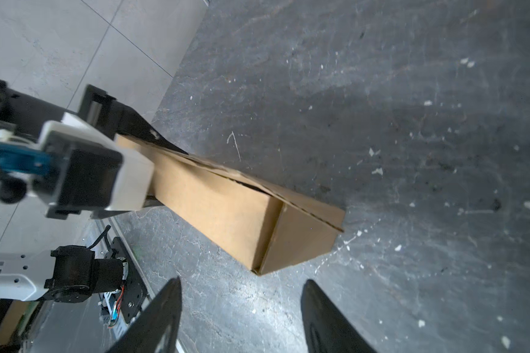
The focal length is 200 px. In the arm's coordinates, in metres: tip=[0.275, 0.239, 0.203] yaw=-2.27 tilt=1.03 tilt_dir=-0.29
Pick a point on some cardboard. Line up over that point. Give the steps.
Cardboard: pixel (271, 226)
Going straight down, the gripper lands at: (330, 278)
Gap right in the image ≈ 0.005 m (measured parallel to the ground, though from here the point appears left of the landing spot)
Gap up in the image ≈ 0.031 m
Image right, in the arm's axes = (cos(yaw), sin(yaw)) = (cos(-2.27), sin(-2.27)) = (-0.644, -0.765)
Image up, in the arm's axes = (-sin(yaw), cos(yaw)) = (0.765, -0.644)
Move = gap right × image right + gap up × image up = 0.005 × (-0.644, -0.765) + 0.031 × (0.765, -0.644) = (0.020, -0.024) m
New position = tip + move = (0.275, 0.239) + (0.020, -0.024) = (0.295, 0.215) m
Length of the move = √(0.020² + (-0.024)²) = 0.031 m
Lined up already (within 0.02 m)? 0.031 ≥ 0.02, so no
